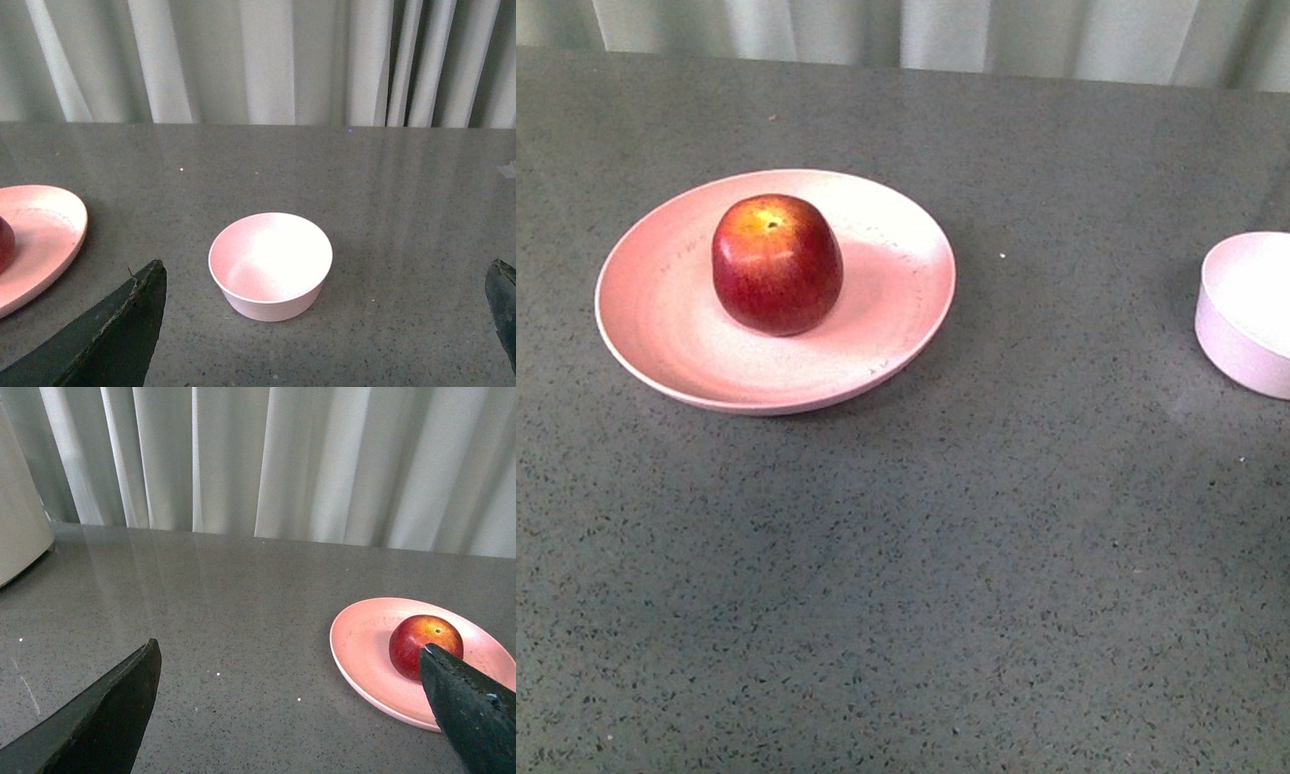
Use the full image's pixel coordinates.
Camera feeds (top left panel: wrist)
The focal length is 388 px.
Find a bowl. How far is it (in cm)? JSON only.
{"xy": [271, 265], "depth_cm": 42.5}
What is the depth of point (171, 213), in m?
0.509
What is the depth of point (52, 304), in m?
0.383
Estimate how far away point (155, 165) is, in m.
0.613
